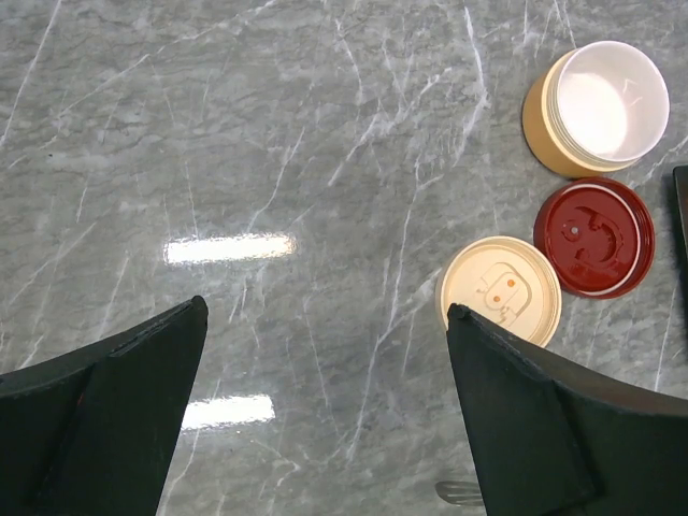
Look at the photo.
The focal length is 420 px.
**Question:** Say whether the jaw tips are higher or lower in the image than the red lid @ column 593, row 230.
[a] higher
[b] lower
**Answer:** b

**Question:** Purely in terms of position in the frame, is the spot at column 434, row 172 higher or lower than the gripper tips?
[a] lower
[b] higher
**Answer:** b

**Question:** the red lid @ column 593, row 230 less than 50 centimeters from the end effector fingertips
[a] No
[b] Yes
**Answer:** b

